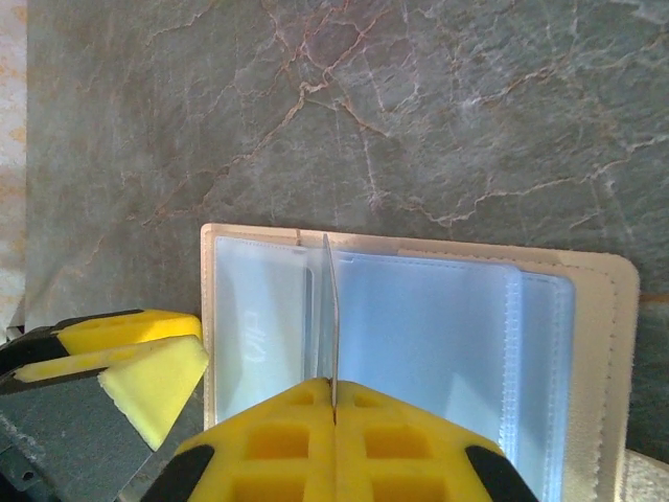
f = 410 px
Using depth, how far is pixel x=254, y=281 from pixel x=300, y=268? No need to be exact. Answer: Roughly 3 centimetres.
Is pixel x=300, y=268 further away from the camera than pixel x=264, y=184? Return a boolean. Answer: False
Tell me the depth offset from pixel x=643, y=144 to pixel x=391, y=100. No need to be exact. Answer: Roughly 4 centimetres.
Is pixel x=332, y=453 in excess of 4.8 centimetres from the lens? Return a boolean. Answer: True
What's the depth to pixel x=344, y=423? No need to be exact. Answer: Roughly 7 centimetres.
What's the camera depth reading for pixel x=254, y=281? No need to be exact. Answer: Roughly 16 centimetres.
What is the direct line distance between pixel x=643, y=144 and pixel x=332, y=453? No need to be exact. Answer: Roughly 9 centimetres.
